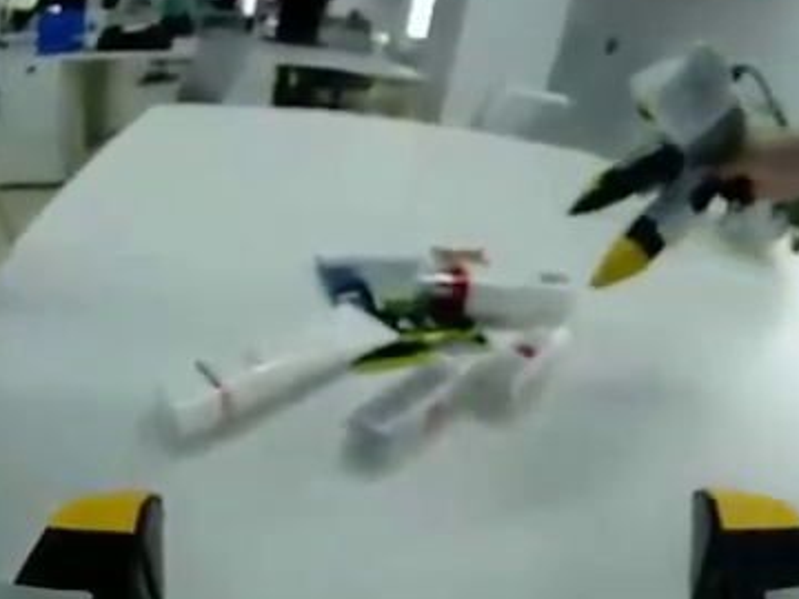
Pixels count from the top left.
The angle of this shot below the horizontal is 32 deg.
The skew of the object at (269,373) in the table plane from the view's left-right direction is 48 deg.
